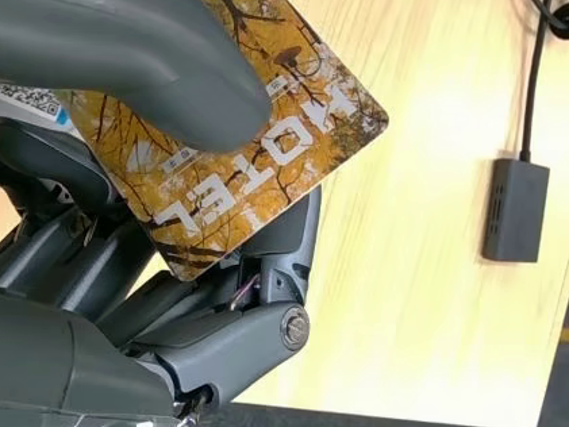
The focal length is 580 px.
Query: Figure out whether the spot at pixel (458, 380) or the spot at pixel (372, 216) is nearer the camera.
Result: the spot at pixel (372, 216)
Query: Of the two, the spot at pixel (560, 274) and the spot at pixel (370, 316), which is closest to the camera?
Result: the spot at pixel (370, 316)
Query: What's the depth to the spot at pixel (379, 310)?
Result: about 37cm
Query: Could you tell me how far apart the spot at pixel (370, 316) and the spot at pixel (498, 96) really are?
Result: about 18cm
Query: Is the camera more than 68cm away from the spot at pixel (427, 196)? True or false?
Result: false
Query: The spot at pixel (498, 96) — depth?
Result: about 41cm
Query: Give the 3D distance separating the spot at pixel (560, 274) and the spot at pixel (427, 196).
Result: about 18cm
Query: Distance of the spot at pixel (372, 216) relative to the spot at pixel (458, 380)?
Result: about 16cm
